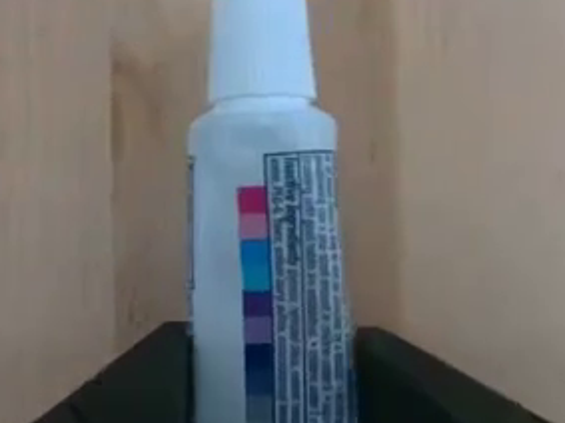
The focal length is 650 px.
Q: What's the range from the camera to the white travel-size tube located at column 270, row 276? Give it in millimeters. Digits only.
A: 92
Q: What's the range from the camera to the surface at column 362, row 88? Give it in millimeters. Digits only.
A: 114
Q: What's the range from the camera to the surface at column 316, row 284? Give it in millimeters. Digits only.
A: 93
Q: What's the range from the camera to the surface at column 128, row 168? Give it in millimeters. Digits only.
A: 111
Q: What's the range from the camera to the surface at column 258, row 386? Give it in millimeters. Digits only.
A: 91
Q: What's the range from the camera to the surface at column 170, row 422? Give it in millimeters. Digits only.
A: 82
